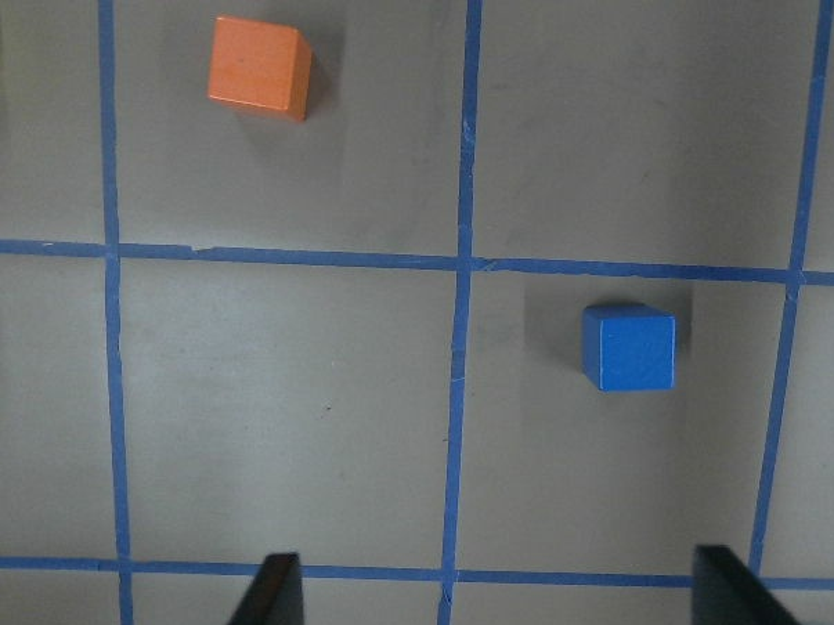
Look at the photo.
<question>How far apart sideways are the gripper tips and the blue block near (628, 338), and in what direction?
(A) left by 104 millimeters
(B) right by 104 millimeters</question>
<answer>(B) right by 104 millimeters</answer>
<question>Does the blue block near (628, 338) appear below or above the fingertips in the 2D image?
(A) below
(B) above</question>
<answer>(B) above</answer>
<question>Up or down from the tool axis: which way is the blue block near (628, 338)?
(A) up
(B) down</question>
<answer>(A) up</answer>
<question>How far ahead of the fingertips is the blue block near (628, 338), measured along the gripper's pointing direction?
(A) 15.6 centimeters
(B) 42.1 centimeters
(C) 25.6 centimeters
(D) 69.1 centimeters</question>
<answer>(C) 25.6 centimeters</answer>
